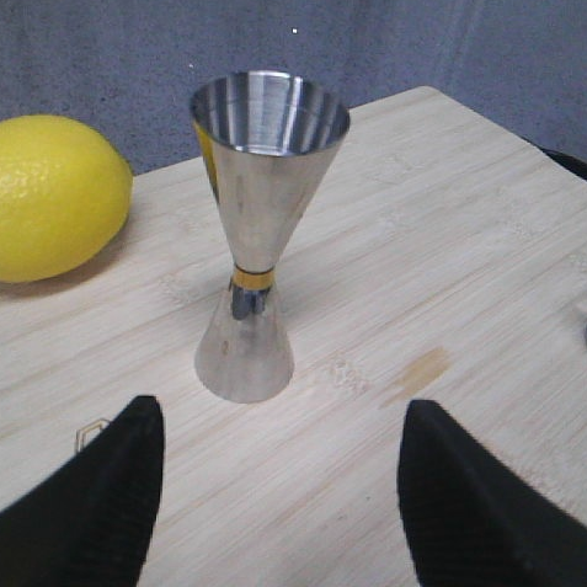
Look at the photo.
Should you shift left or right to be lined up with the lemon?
To grasp the lemon, the jaws have to slide left.

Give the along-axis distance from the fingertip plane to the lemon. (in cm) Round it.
In the pointing direction, the distance still to close between the jaws and the lemon is 13cm.

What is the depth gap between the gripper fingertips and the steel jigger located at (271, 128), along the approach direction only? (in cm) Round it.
The forward distance from the fingertips along the approach axis to the steel jigger is 10cm.

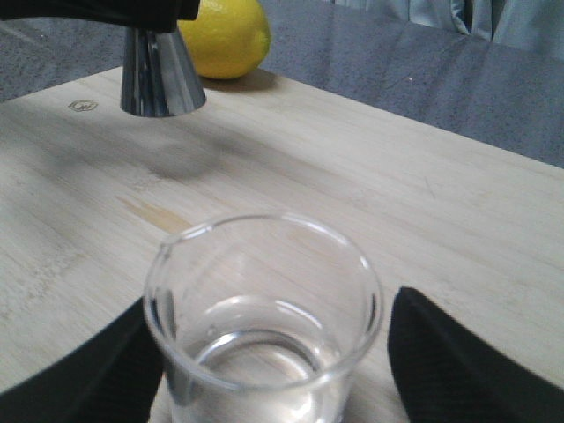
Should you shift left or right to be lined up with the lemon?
To grasp the lemon, the jaws have to slide left.

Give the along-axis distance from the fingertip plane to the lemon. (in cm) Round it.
In the pointing direction, the distance still to close between the jaws and the lemon is 21cm.

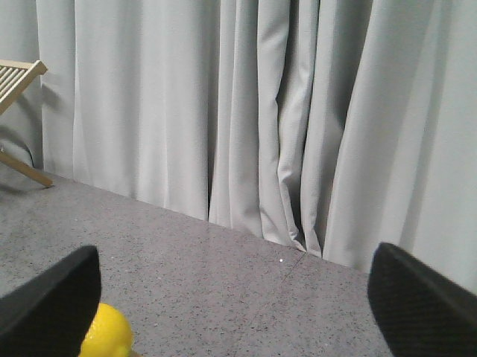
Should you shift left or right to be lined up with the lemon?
To grasp the lemon, the jaws have to slide left.

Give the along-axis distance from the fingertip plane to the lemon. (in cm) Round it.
In the pointing direction, the distance still to close between the jaws and the lemon is 15cm.

